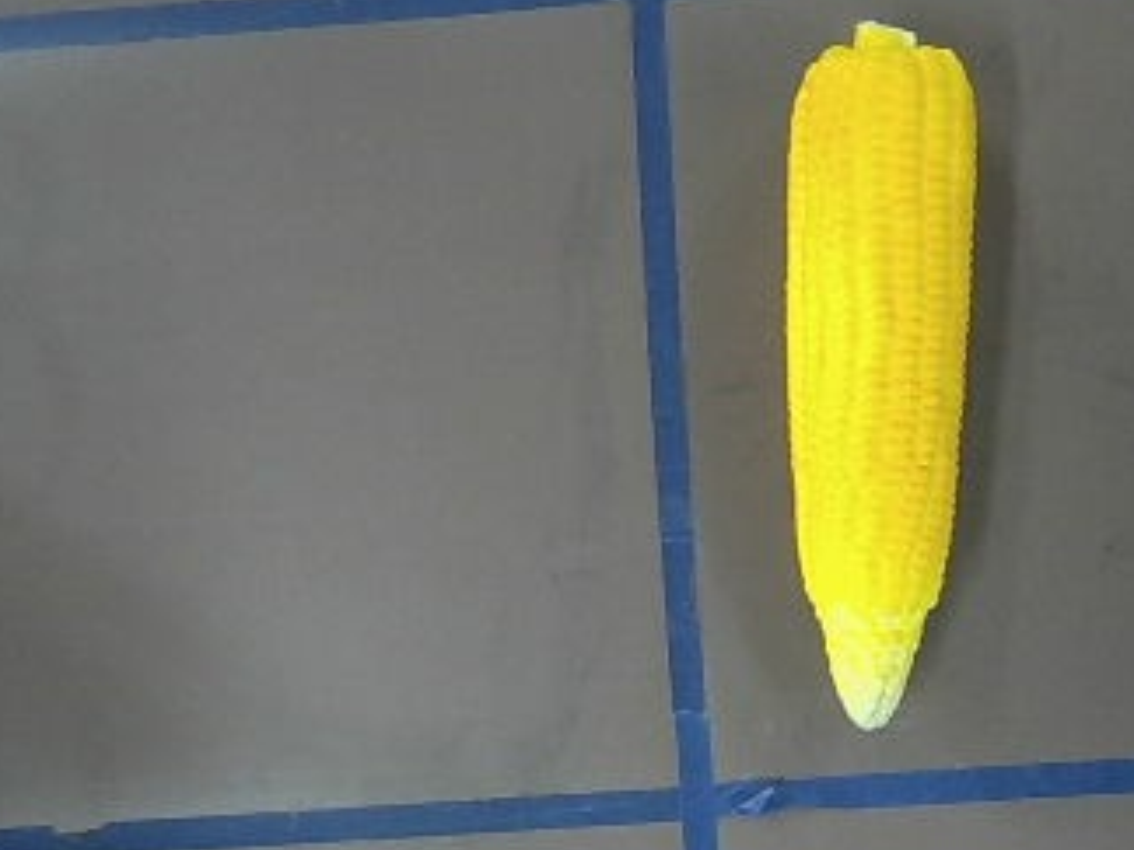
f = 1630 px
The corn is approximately five centimetres in width.
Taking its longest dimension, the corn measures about nineteen centimetres.
